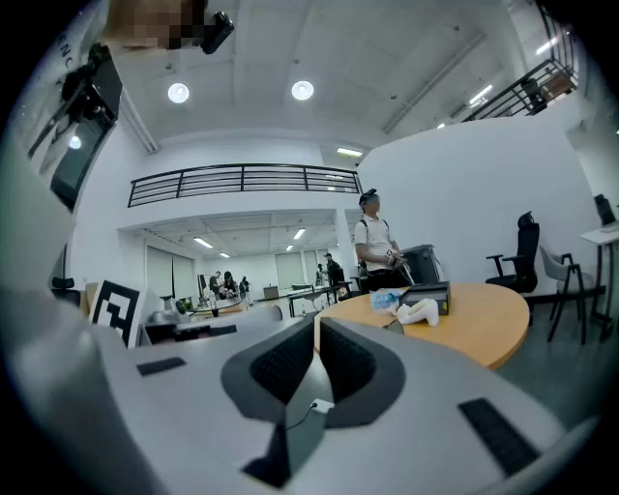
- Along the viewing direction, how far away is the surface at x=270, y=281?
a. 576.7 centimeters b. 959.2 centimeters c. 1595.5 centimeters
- a. 576.7 centimeters
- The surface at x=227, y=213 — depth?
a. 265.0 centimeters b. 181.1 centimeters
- a. 265.0 centimeters
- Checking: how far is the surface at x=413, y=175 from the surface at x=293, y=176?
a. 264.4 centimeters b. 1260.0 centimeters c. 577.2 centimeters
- a. 264.4 centimeters
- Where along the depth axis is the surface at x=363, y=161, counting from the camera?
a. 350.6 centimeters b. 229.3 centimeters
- a. 350.6 centimeters
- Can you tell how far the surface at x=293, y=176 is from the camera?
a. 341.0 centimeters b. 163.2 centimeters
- a. 341.0 centimeters
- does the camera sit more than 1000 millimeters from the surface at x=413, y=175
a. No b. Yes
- b. Yes
